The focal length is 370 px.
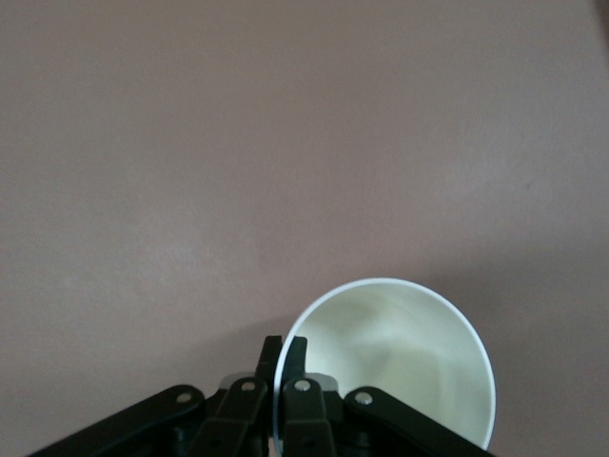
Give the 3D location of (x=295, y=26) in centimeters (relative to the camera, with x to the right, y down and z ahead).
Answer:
(-0.9, -15.9, 28.2)

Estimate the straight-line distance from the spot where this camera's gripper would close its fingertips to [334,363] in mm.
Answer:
46

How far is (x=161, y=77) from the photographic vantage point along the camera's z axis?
28.0 cm

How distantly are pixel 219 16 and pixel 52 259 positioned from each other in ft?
0.73

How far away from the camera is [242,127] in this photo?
0.27 m

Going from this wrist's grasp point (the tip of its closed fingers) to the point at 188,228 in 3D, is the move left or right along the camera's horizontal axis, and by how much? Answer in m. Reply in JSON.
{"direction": "left", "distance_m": 0.075}

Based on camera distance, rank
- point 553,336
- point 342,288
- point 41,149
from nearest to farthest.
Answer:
point 342,288, point 553,336, point 41,149

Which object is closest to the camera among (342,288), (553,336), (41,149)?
(342,288)

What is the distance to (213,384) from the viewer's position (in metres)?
0.25

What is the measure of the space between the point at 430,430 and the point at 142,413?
0.08 metres

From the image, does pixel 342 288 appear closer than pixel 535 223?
Yes

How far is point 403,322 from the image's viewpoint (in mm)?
186

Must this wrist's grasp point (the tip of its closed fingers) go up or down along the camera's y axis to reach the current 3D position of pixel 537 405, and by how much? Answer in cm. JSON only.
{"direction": "down", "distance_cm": 5.4}

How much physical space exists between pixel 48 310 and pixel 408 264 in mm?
259

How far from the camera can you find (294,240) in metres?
0.26

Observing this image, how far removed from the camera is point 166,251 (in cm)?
26.4

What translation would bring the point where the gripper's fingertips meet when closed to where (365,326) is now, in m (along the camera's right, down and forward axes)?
(0.042, -0.012, 0.034)

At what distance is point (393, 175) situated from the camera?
0.27m

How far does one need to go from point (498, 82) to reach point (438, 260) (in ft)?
0.47

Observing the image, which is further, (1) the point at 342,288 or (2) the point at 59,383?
(2) the point at 59,383

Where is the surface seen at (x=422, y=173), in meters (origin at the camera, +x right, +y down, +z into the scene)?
(0.083, -0.043, 0.267)

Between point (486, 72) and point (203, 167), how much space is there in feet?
0.73

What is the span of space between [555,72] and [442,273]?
17.5 cm

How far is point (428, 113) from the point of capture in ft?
0.89

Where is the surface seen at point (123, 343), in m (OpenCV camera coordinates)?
(-0.130, 0.078, 0.258)

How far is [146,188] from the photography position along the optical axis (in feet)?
0.89
